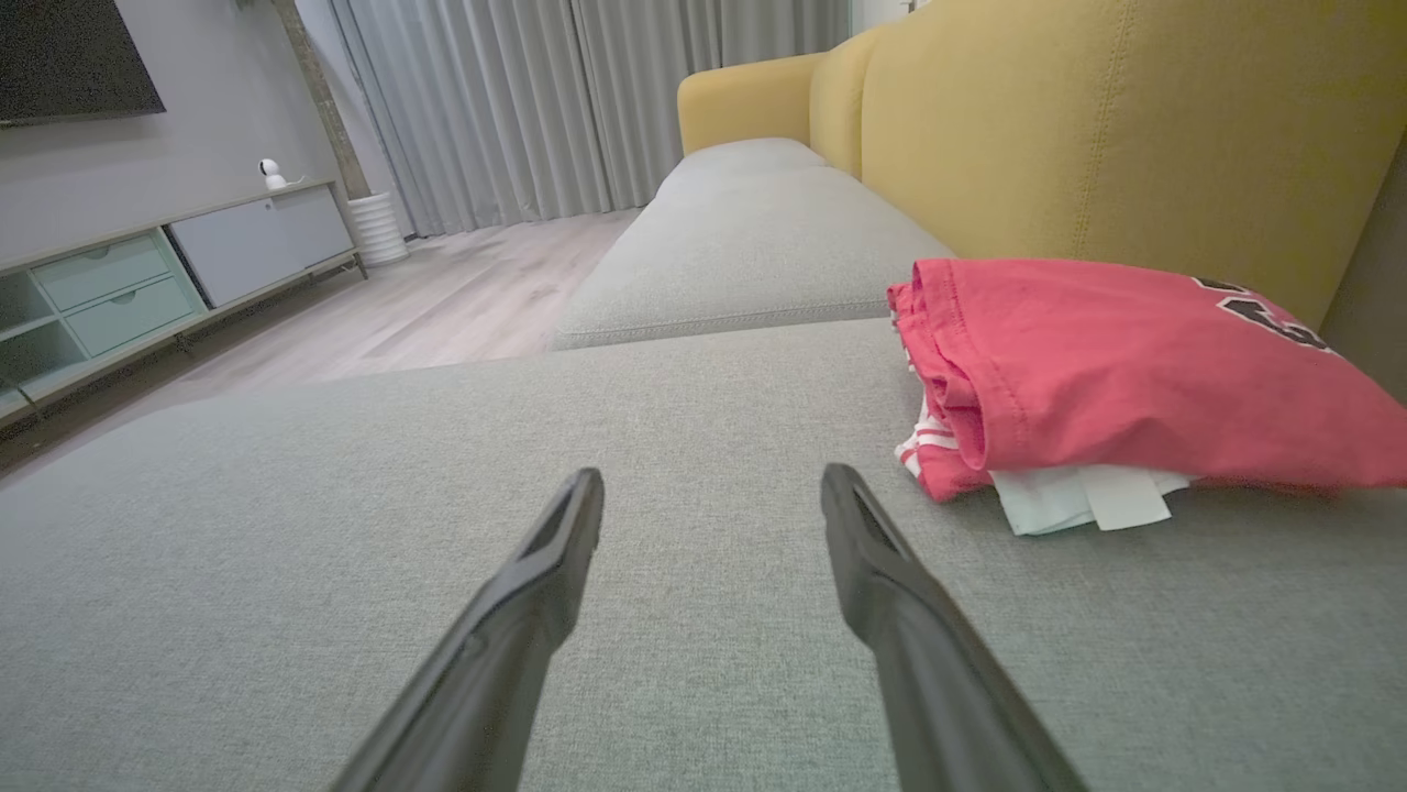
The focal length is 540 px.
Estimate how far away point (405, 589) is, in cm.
24.7
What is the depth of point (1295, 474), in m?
0.200
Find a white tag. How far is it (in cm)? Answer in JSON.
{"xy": [1121, 487], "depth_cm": 21.3}
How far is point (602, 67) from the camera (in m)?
3.276
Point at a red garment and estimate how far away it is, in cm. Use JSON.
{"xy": [1092, 364], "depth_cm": 22.4}
